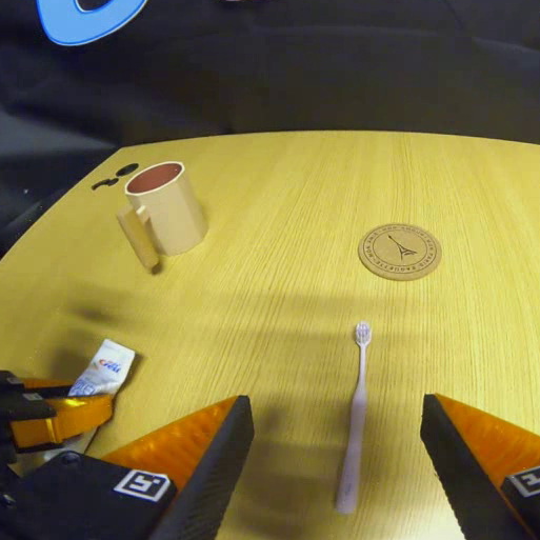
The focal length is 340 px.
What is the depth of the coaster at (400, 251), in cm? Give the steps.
Real span ≈ 9.2 cm
Opposite edges: (358, 252), (441, 252)
Span in the image = 441 - 358 = 83 px
Depth = focal length × real span / span in the image = 340 × 9.2 / 83 = 37.7 cm
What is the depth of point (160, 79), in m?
0.520
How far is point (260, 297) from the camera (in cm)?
32.8
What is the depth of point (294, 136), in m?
0.623
